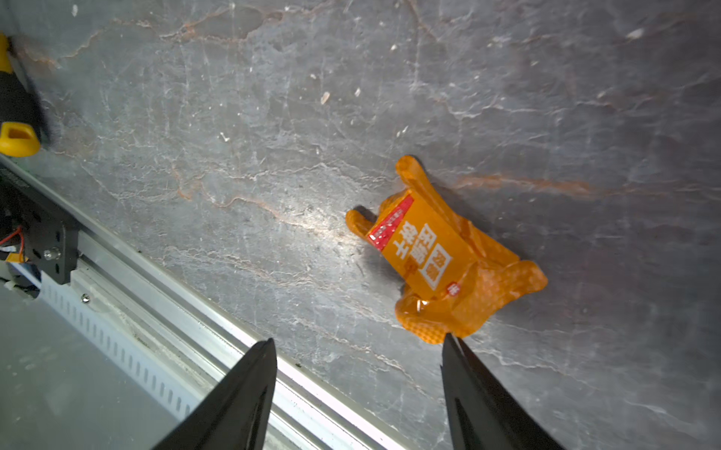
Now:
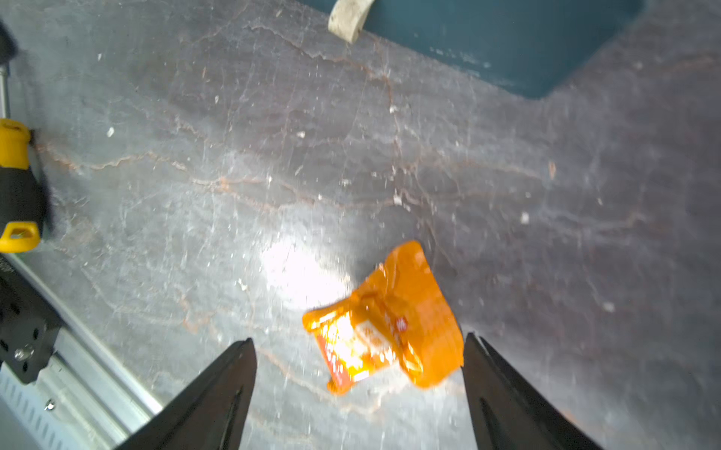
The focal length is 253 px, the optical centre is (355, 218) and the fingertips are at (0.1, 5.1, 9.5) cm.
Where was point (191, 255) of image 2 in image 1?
[172, 120]
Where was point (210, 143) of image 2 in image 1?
out of view
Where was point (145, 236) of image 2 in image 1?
[128, 114]
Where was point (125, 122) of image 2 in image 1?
out of view
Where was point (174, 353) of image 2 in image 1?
[176, 226]
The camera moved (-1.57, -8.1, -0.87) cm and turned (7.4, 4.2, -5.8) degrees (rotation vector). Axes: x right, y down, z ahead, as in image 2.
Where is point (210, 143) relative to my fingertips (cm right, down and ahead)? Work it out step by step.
In image 1: out of view, so can't triangulate
Estimated depth ≈ 18.0 cm
Right of the camera ≈ -10.3 cm
Down from the camera ≈ -5.0 cm
From the fingertips = (right, down, depth) − fingertips = (-10.3, -5.0, 18.0) − (0.1, 5.1, 9.5) = (-10.4, -10.1, 8.5) cm
Between the fingers? no
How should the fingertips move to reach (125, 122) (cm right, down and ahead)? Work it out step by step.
In image 1: out of view, so can't triangulate
Estimated depth ≈ 20.2 cm
Right of the camera ≈ -18.4 cm
Down from the camera ≈ -7.2 cm
From the fingertips = (right, down, depth) − fingertips = (-18.4, -7.2, 20.2) − (0.1, 5.1, 9.5) = (-18.5, -12.3, 10.7) cm
Between the fingers? no
